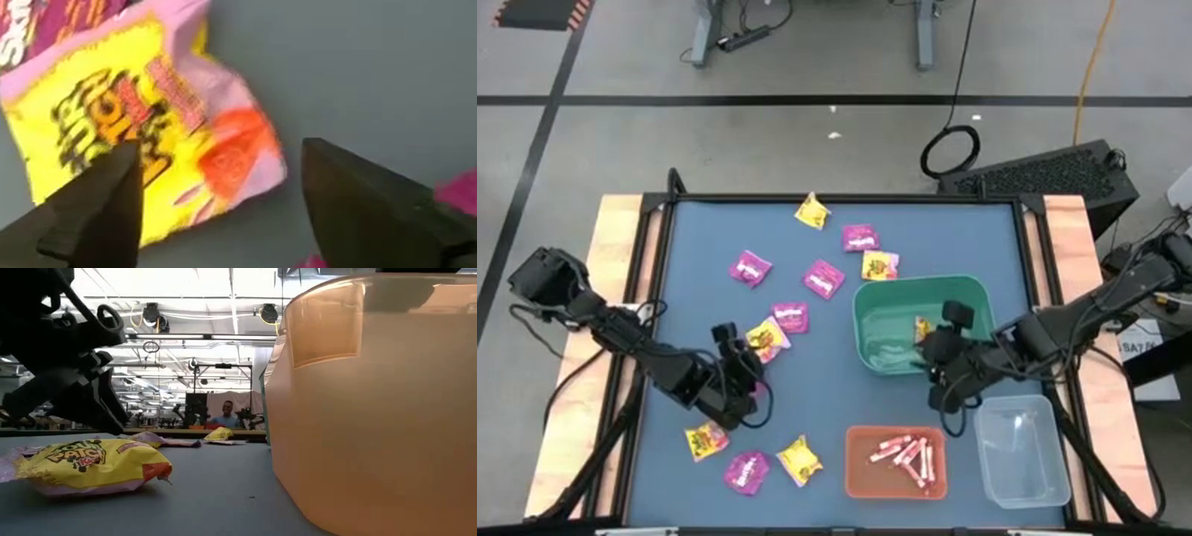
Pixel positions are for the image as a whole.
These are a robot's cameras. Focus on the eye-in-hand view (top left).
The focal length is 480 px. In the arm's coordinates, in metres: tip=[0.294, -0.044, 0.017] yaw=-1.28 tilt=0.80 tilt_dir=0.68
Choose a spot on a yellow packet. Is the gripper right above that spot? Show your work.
Yellow packet: at (135, 126)
Going straight down, the gripper lands at: (238, 179)
Offset right in the picture ≈ -0.029 m
Offset up in the picture ≈ 0.017 m
Picture right, in the arm's axes = (cos(yaw), sin(yaw)) = (cos(-1.28), sin(-1.28)) = (0.287, -0.958)
Picture up, in the arm's axes = (-sin(yaw), cos(yaw)) = (0.958, 0.287)
Move = offset right · picture right + offset up · picture up = -0.029 · (0.287, -0.958) + 0.017 · (0.958, 0.287) = (0.008, 0.033) m
Target = tip + move = (0.294, -0.044) + (0.008, 0.033) = (0.302, -0.011) m
Length of the move = √(0.008² + 0.033²) = 0.034 m
Lined up (within 0.02 m)? 0.034 ≥ 0.02, so no
